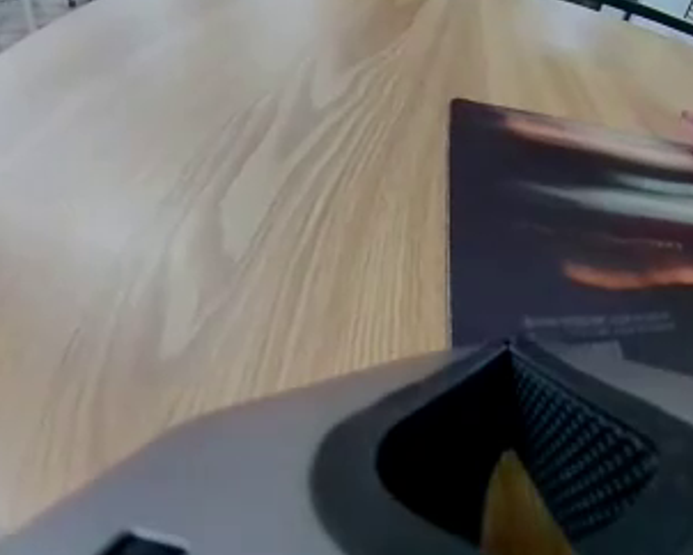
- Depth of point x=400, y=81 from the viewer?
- 21.3 centimeters, roughly.
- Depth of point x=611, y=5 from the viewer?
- 45.7 centimeters, roughly.
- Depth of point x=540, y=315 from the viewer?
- 11.8 centimeters, roughly.
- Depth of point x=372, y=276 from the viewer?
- 13.4 centimeters, roughly.
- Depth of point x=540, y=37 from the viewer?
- 28.3 centimeters, roughly.
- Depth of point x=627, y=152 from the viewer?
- 16.8 centimeters, roughly.
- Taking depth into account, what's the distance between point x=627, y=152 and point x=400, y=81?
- Just about 17.1 centimeters.
